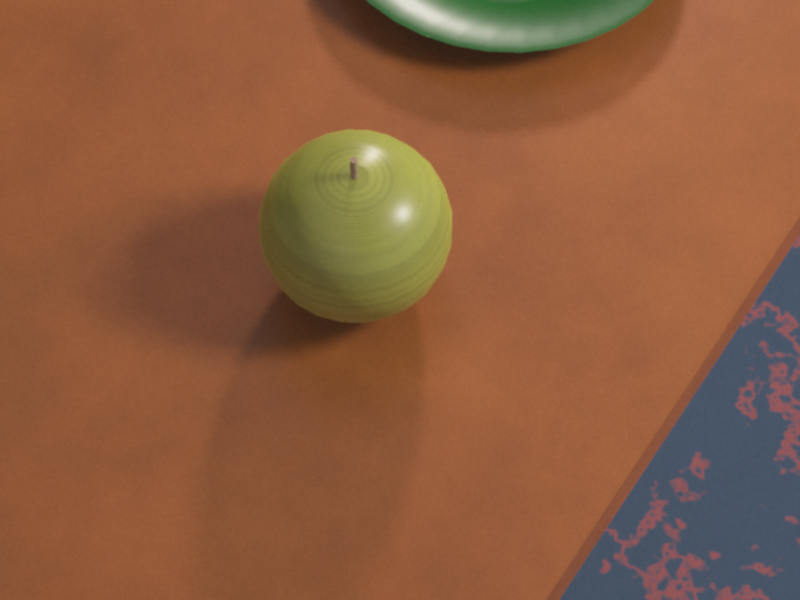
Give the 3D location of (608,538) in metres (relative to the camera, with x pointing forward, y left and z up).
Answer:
(1.452, -0.153, -0.175)

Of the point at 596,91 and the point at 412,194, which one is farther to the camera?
the point at 596,91

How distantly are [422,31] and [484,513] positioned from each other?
0.202 meters

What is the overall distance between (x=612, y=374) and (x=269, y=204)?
13.9 centimetres

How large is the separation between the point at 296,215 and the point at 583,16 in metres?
0.170

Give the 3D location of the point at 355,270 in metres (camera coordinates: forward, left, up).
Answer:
(0.680, 0.015, 0.010)

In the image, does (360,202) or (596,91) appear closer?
(360,202)

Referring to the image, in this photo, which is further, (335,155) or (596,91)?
(596,91)

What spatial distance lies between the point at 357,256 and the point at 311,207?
0.023 m

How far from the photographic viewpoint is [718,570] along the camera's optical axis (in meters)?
1.440

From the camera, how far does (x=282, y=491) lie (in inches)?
27.28

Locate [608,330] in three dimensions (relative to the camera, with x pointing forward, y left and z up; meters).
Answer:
(0.726, -0.077, -0.011)

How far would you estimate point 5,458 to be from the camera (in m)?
0.699

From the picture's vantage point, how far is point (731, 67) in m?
0.787

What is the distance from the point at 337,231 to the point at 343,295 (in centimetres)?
2.4

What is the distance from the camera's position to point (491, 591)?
674 millimetres

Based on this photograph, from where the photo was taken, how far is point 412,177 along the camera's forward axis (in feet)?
2.260

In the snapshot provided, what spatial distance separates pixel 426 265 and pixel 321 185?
4.6 centimetres

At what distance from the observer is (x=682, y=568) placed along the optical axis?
144.0cm

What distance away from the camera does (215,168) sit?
762 millimetres

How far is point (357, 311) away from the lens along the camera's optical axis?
27.33 inches
